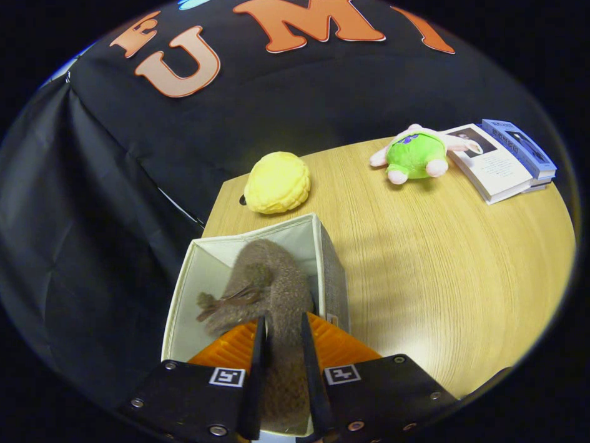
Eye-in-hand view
Report the point-to-point distance between the point at (267, 80) and the point at (315, 323).
A) 111 in B) 26 in C) 54 in D) 13 in
-> B)
i need the depth for the point at (135, 257)
A) 25 in B) 14 in C) 8 in D) 44 in
-> A)
At what distance from the camera does the point at (138, 350) appear?
A) 72 in B) 17 in C) 35 in
-> B)
depth from camera for the point at (337, 132)
A) 11 in B) 24 in C) 16 in D) 7 in
-> B)
Are the camera and the point at (267, 80) separated by more than 10 in?
A) No B) Yes
-> B)
How far is the point at (337, 132) from the point at (138, 350)?
A) 83 in B) 45 in
-> B)
Does the point at (196, 293) or the point at (200, 146) sit farther from the camera?
A) the point at (200, 146) B) the point at (196, 293)
-> A)
How far away does the point at (315, 323) sit from the point where this was shot?
A) 5 in B) 7 in
-> A)
